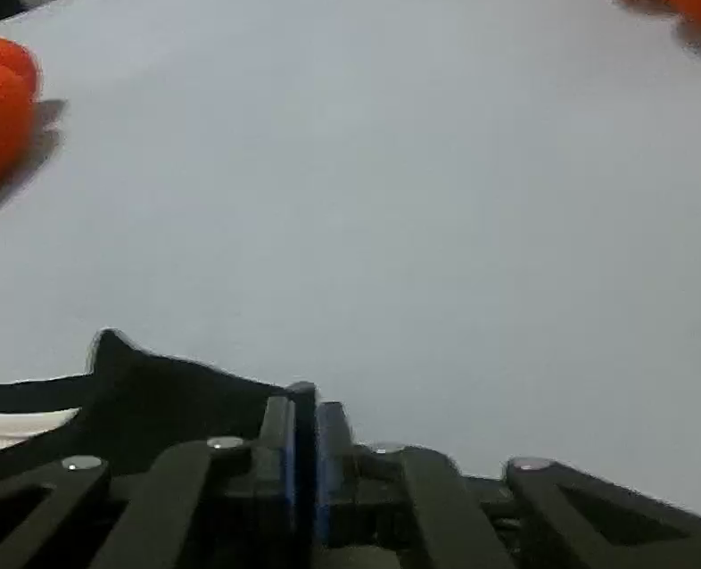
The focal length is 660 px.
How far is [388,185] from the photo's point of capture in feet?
0.939

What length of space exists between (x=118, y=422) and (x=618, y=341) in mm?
158

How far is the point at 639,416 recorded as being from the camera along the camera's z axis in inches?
6.48

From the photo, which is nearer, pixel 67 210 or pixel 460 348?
pixel 460 348

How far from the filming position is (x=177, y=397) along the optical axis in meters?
0.201

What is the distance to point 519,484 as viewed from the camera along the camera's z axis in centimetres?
9.0

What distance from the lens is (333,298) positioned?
0.241m

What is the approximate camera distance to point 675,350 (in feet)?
0.575

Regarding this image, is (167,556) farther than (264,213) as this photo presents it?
No

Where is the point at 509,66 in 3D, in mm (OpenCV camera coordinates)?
(87, -116, 338)

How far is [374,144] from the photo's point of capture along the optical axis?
1.038 ft

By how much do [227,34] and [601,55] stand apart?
0.355 metres

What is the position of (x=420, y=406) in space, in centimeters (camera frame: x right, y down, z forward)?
(2.1, 3.6, 19.2)

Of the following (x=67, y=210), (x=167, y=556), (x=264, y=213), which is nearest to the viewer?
(x=167, y=556)

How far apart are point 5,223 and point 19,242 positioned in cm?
4.3

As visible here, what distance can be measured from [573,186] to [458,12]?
230 mm

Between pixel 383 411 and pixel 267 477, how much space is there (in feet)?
0.319

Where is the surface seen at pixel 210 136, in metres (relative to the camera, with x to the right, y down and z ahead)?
(-0.084, -0.090, 0.391)

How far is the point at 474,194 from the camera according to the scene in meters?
0.262

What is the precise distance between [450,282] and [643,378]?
0.256 feet

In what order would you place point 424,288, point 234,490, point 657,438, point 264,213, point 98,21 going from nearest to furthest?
point 234,490 < point 657,438 < point 424,288 < point 264,213 < point 98,21

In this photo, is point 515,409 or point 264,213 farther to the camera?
point 264,213

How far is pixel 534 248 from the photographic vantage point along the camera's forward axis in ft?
0.741
